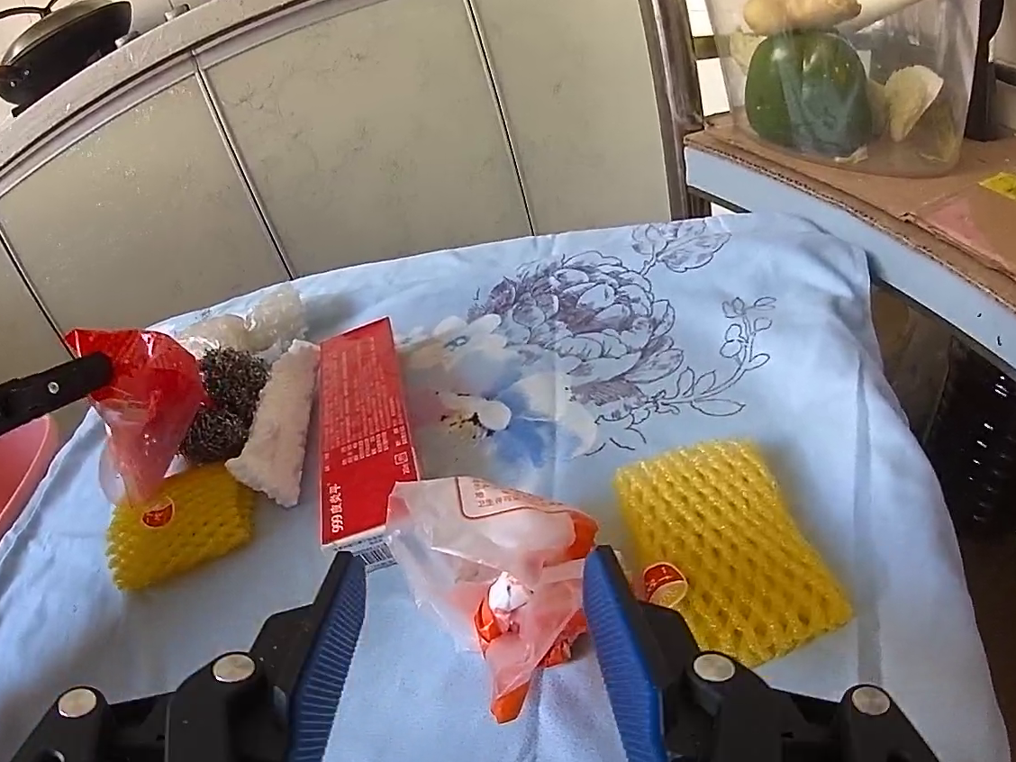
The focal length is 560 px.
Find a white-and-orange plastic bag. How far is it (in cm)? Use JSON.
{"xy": [494, 558], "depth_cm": 14.7}
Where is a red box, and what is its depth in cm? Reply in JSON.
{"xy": [368, 449], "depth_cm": 21.9}
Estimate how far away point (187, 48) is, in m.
0.55
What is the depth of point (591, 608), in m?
0.12
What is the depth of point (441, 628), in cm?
17.7
